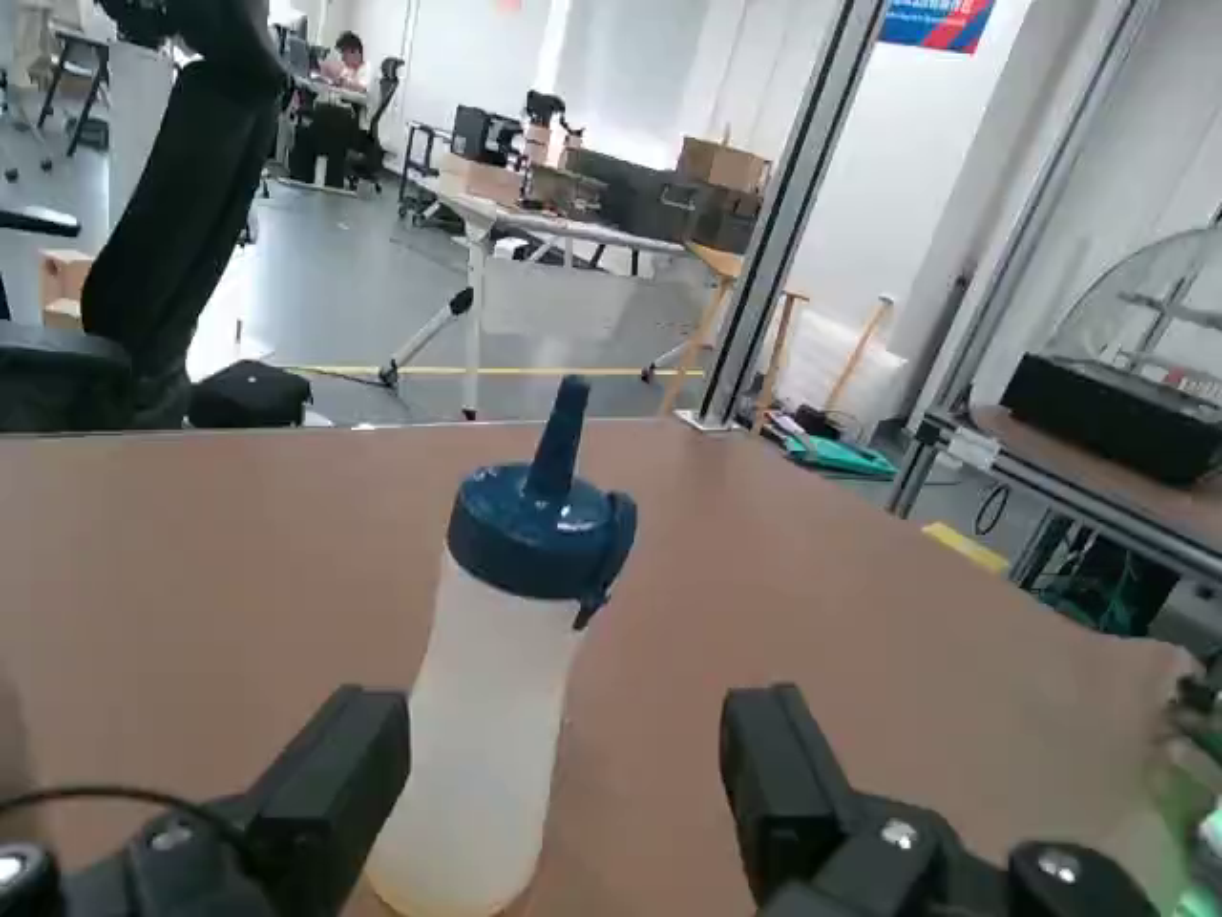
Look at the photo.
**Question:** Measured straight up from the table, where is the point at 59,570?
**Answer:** It's 0.0 cm up.

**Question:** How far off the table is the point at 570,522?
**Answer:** Its height is 16.0 cm.

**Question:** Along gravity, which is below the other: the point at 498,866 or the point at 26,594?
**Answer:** It's the point at 26,594.

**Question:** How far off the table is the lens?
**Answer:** It's 26.0 cm up.

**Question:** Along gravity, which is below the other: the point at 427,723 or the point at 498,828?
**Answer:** It's the point at 498,828.

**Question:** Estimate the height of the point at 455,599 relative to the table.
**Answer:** Its height is 12.7 cm.

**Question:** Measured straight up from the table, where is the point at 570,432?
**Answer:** Its height is 18.2 cm.

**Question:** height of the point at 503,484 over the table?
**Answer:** It's 16.0 cm up.

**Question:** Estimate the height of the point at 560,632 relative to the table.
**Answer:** It's 12.7 cm up.

